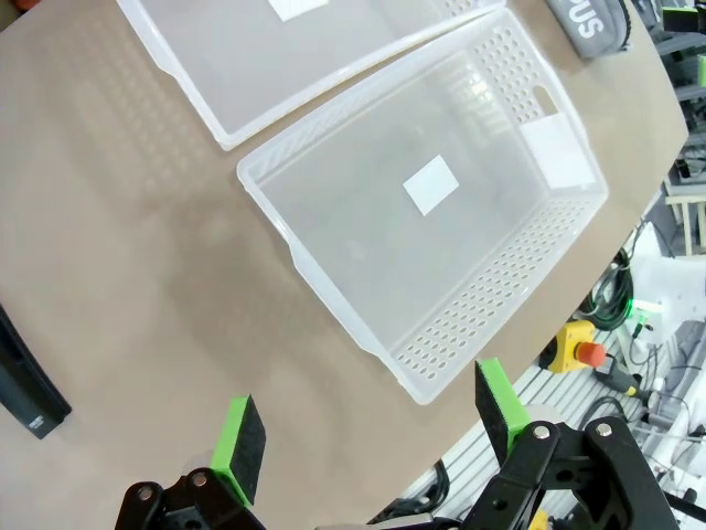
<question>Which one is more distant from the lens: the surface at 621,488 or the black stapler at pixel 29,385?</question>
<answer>the black stapler at pixel 29,385</answer>
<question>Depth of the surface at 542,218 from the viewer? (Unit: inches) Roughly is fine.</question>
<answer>approximately 15 in</answer>
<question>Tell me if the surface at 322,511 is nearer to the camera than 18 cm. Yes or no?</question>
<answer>no</answer>
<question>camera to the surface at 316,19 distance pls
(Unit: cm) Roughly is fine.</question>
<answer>approximately 31 cm</answer>
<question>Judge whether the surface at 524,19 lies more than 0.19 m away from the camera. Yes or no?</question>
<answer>yes</answer>
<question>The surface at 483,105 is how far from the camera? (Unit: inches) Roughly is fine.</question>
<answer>approximately 15 in</answer>
